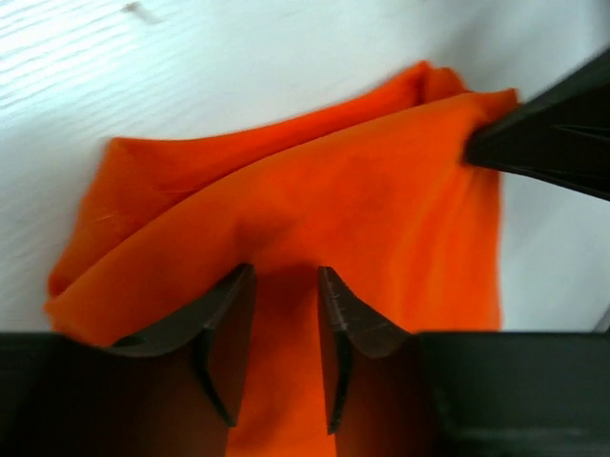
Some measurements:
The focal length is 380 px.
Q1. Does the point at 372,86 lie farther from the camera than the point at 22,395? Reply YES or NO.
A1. YES.

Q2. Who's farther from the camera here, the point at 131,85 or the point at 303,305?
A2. The more distant is the point at 303,305.

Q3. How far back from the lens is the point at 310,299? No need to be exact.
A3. About 16 cm from the camera.

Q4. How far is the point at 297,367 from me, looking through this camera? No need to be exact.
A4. Maybe 16 cm.

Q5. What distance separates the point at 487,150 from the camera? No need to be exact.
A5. Roughly 18 cm from the viewpoint.

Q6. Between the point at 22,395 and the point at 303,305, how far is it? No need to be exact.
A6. It comes to 13 cm.

